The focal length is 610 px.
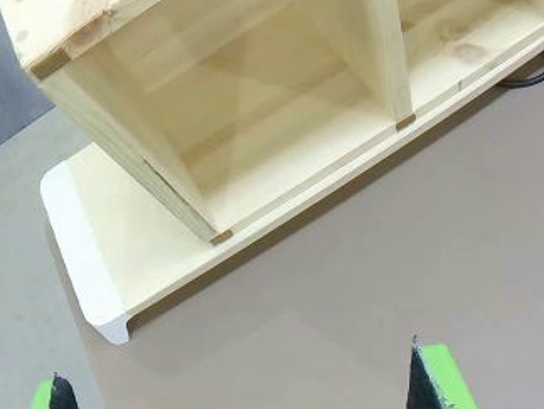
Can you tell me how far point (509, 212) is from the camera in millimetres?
535

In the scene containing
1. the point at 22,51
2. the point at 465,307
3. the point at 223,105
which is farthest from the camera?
the point at 223,105

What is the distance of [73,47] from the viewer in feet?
0.950

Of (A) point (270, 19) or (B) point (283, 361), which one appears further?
(A) point (270, 19)

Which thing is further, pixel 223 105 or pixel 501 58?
pixel 223 105

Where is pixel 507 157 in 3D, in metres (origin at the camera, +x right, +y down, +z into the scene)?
(0.226, -0.044, 0.554)

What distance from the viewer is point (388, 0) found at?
1.274ft

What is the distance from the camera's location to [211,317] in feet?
1.864

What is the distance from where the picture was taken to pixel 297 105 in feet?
1.810

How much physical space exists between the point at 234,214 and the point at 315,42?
0.186 m

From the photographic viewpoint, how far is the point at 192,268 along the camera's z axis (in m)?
0.533

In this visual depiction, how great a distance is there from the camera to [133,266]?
54.9cm

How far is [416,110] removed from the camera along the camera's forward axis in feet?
1.720

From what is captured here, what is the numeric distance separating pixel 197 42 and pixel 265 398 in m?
0.341

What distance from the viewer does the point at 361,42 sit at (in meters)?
0.470

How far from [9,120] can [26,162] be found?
0.215m

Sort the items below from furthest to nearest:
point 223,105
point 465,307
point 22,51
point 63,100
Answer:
point 223,105, point 465,307, point 63,100, point 22,51

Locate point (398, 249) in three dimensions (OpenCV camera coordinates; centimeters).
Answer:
(11.6, 4.1, 54.8)

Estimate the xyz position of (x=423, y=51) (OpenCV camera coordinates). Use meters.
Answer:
(0.141, -0.138, 0.538)

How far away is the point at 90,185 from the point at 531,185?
1.410ft

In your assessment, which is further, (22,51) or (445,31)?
(445,31)

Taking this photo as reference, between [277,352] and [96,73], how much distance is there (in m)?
0.301

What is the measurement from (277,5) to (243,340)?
326mm
